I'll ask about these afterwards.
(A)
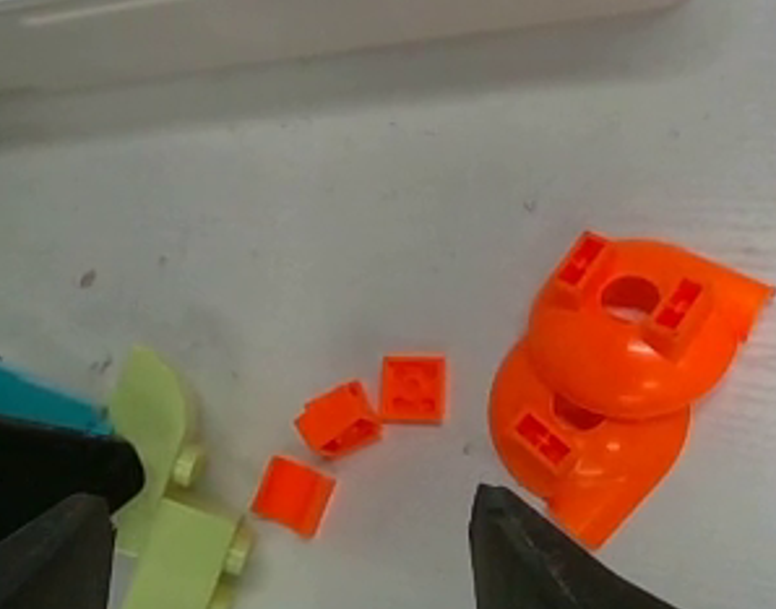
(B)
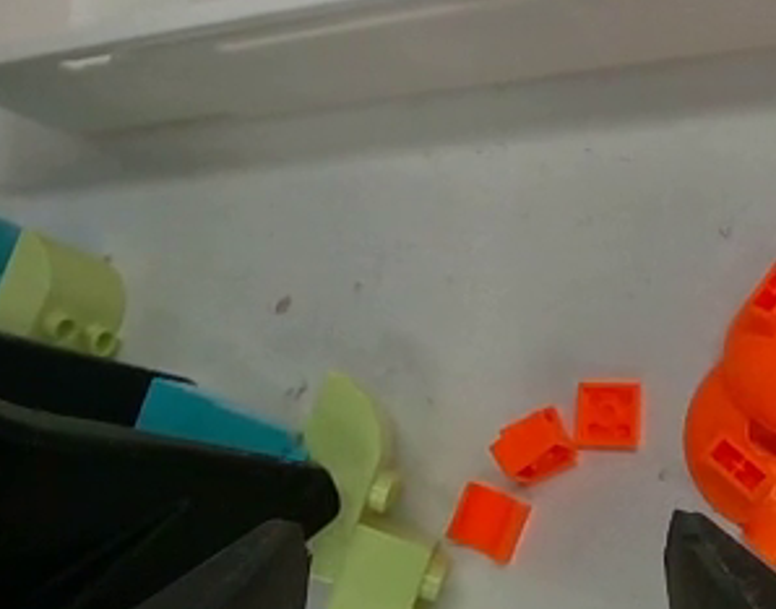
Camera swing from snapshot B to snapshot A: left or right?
Right.
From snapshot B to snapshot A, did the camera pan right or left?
Right.
